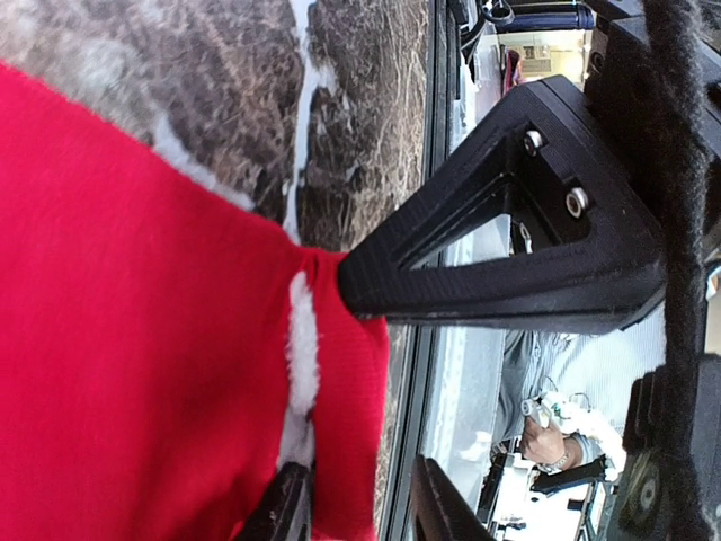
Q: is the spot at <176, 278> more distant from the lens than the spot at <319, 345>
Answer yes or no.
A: no
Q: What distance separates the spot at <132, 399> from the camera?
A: Somewhere near 5.2 centimeters.
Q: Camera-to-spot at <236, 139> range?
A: Roughly 7.5 centimeters.
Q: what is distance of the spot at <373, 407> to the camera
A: Looks like 9.3 centimeters.
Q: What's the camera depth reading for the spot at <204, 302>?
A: The camera is 6.7 centimeters from the spot at <204, 302>.
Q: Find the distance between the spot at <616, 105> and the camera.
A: Maybe 7.5 centimeters.
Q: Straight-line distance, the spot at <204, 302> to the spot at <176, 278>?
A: Roughly 0.8 centimeters.
